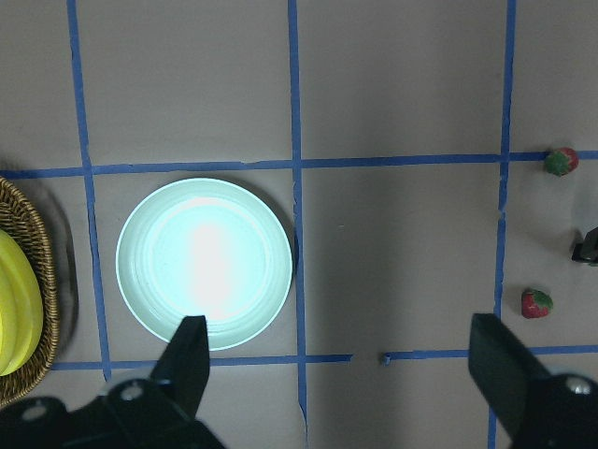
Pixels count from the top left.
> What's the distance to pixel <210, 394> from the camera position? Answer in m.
Somewhere near 0.537m.
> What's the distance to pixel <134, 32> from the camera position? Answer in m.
Somewhere near 0.471m.
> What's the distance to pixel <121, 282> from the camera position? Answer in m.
Somewhere near 0.493m.
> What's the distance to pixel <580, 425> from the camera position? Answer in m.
Somewhere near 0.085m.
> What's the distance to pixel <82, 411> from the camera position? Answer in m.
Somewhere near 0.102m.
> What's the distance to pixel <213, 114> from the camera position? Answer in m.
Somewhere near 0.485m.
